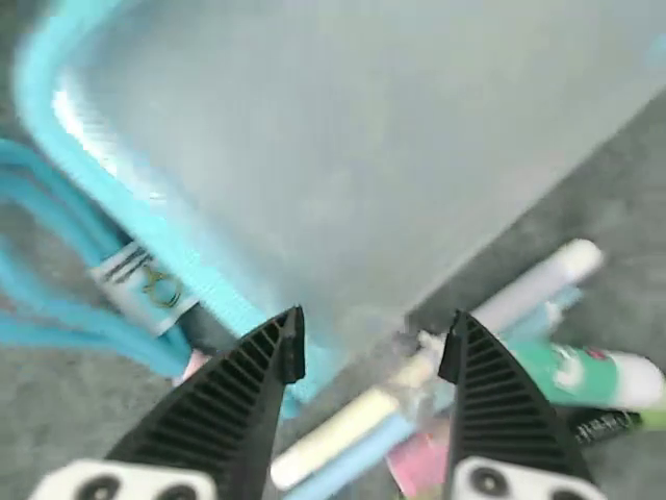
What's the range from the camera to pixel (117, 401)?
17.2 centimeters.
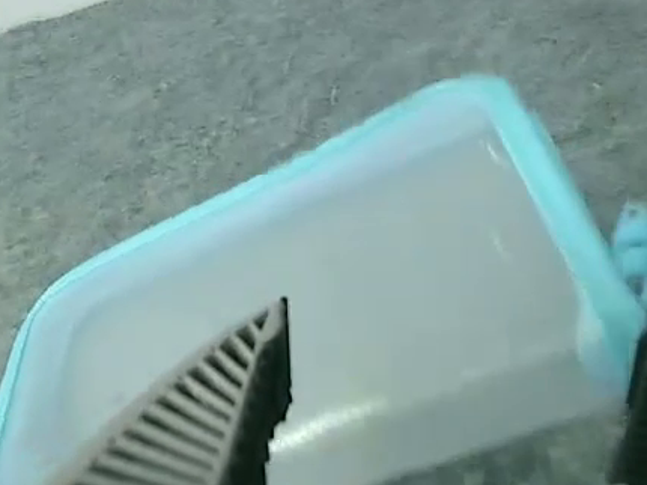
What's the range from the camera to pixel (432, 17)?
32.9 centimeters.
